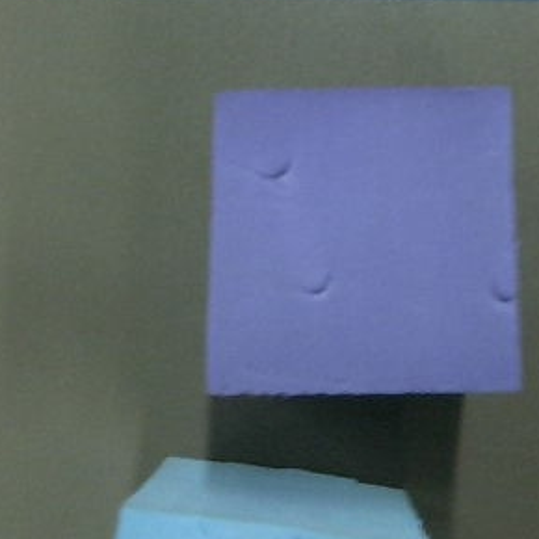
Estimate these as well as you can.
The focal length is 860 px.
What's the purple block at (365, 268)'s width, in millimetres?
60 millimetres.
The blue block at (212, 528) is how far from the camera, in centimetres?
16.1 centimetres.
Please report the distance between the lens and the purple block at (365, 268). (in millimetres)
171 millimetres.
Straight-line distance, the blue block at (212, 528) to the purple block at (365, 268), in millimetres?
57 millimetres.
